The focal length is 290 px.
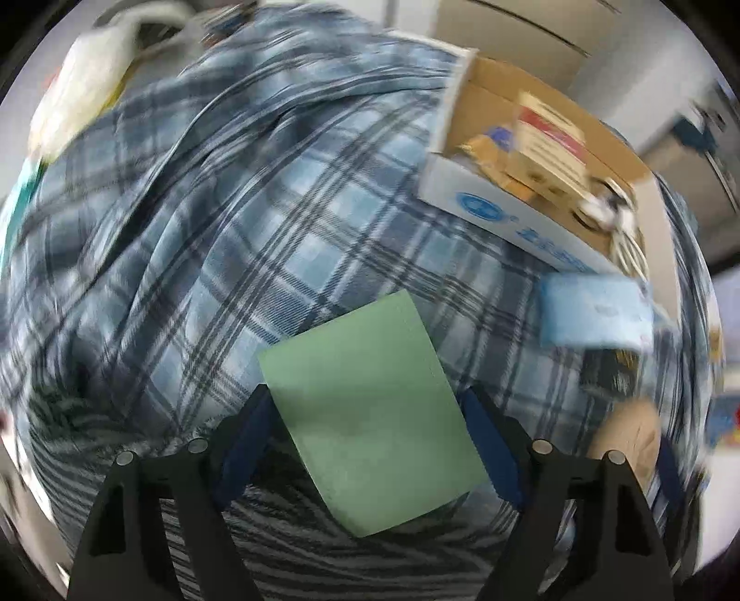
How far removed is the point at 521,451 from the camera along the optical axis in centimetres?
6.8

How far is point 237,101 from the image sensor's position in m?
0.150

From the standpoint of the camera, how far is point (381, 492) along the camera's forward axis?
0.105 metres

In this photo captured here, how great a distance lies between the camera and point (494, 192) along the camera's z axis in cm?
11.8

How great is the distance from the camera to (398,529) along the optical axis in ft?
0.361

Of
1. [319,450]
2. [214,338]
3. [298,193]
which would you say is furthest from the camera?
[298,193]

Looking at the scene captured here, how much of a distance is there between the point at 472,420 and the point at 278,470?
87 millimetres

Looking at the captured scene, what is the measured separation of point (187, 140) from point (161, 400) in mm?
167

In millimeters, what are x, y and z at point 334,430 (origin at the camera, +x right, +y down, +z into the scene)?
(-15, 49, 109)

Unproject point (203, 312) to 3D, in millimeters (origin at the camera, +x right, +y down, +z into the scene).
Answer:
(-88, 0, 132)

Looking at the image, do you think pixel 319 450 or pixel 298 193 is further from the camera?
pixel 298 193

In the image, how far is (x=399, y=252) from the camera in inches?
5.91

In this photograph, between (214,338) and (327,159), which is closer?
(214,338)

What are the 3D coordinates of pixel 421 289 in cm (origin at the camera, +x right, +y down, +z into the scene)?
(2.6, -1.2, 14.6)

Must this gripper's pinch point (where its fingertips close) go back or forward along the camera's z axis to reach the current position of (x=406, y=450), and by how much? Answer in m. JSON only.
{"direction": "back", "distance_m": 0.022}

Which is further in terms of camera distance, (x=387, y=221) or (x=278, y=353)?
(x=387, y=221)

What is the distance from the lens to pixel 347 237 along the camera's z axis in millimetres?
149

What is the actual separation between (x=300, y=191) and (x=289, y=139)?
4.5cm

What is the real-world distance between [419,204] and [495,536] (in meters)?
0.207

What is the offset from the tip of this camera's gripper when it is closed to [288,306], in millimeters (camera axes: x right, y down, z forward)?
(-41, -38, 9)

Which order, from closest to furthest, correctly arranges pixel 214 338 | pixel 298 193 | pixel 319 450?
pixel 319 450
pixel 214 338
pixel 298 193

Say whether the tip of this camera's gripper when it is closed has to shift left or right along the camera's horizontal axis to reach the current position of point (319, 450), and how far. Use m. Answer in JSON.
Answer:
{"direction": "left", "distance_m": 0.021}

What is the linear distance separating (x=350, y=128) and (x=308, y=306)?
12.7 centimetres

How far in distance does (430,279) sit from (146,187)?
19.0cm

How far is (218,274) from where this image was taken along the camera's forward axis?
136 mm

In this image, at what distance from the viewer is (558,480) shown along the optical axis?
53 mm

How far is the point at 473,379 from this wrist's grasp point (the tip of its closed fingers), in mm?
56
